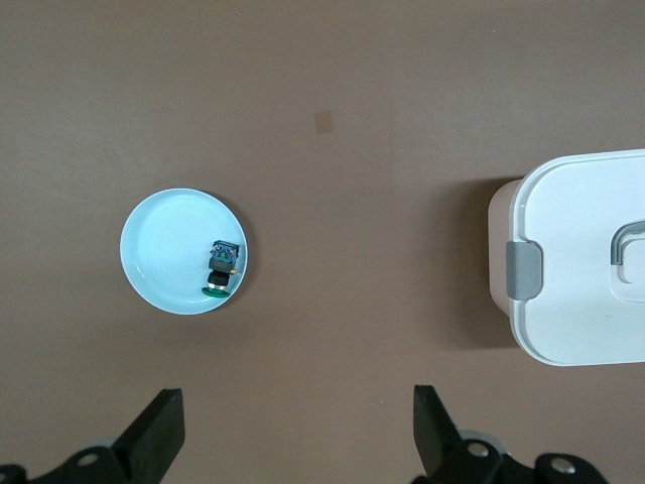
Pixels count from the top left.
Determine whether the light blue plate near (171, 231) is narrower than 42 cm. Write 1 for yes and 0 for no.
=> 1
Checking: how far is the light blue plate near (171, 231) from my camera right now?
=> Roughly 576 mm.
